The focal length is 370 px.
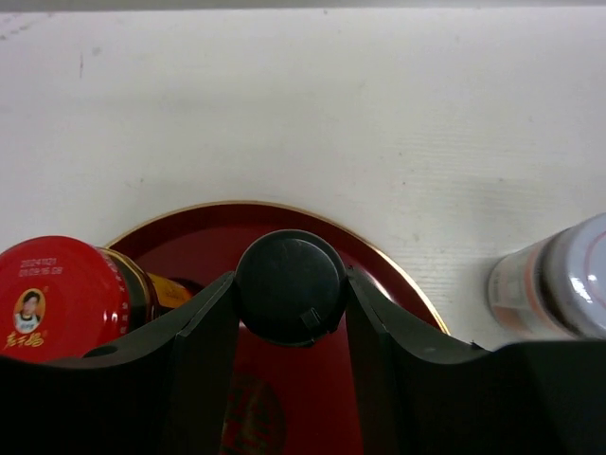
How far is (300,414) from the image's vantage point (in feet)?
0.792

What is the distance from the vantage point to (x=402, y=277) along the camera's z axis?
0.778 ft

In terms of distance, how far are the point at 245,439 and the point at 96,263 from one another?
0.164 m

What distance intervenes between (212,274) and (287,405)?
10.4 cm

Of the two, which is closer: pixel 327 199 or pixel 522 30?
pixel 327 199

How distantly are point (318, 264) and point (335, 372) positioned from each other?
143 millimetres

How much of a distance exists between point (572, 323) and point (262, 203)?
0.613ft

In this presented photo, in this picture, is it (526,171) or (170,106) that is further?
(170,106)

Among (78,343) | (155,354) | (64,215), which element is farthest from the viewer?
(64,215)

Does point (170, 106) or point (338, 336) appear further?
point (170, 106)

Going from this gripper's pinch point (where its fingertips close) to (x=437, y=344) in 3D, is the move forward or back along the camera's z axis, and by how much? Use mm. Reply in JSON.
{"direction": "back", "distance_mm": 75}

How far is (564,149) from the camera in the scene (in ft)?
0.914

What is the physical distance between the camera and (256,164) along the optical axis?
0.296 m

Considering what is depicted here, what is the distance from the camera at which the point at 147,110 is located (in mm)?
319

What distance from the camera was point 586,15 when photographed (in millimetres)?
310

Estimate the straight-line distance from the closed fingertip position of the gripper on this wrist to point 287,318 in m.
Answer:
0.025

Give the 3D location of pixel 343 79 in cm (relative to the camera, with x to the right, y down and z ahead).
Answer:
(3.2, -12.7, 31.1)

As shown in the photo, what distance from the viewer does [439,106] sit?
29.7 centimetres

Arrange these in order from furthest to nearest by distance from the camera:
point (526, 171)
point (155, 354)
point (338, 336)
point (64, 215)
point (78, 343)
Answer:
point (64, 215), point (526, 171), point (338, 336), point (78, 343), point (155, 354)

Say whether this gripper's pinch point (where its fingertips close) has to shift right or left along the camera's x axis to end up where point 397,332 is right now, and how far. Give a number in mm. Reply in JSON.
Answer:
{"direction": "right", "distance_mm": 26}

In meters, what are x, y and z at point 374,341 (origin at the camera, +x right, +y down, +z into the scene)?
(0.016, 0.025, 0.084)

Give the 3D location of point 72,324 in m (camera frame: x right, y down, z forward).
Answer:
(-0.082, 0.033, 0.131)

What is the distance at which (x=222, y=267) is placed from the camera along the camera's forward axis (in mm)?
273

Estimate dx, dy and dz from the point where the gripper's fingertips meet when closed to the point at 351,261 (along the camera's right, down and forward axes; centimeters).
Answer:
(3.8, 0.2, 11.5)

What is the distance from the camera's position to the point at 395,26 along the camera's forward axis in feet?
1.055

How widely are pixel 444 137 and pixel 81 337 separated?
0.269 m
